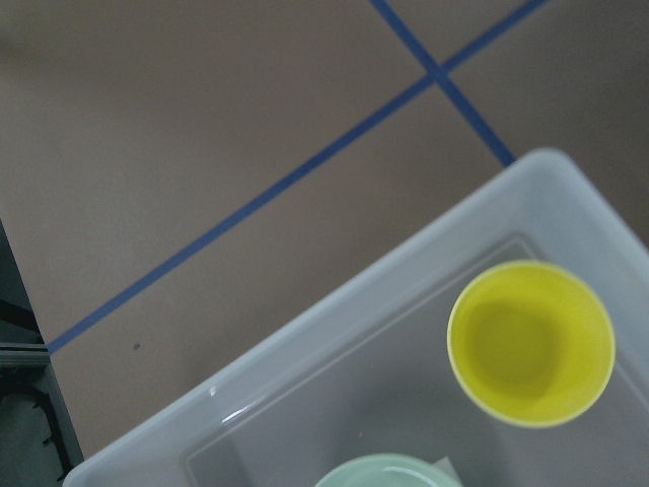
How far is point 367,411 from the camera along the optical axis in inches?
12.95

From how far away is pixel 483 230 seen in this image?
28.5 centimetres

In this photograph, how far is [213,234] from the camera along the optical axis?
39.4cm

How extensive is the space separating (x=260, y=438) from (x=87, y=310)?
191 millimetres

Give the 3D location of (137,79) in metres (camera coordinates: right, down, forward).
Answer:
(-0.182, -0.161, 0.457)

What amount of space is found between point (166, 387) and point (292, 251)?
0.479ft

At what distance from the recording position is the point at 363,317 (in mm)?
317

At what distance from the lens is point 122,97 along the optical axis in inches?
17.94

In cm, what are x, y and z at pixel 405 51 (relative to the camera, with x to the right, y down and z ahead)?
(6.6, -16.1, 39.0)

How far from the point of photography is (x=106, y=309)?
40.4 centimetres

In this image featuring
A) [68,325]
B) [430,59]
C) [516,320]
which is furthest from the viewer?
[68,325]

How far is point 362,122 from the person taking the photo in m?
0.384

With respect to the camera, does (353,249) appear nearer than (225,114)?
Yes

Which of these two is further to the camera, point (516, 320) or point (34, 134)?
point (34, 134)

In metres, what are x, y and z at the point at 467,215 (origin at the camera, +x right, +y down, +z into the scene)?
(0.074, -0.016, 0.244)

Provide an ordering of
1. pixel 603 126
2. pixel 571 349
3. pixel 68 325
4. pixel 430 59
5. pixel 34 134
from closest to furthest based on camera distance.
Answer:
1. pixel 571 349
2. pixel 603 126
3. pixel 430 59
4. pixel 68 325
5. pixel 34 134

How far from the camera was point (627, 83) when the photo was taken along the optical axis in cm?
33.9

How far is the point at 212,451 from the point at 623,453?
27.4 cm

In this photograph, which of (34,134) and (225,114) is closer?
(225,114)

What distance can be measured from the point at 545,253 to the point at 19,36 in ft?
1.880

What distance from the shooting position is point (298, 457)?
333 millimetres

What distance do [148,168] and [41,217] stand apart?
11.9 centimetres

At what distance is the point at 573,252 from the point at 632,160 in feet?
0.342
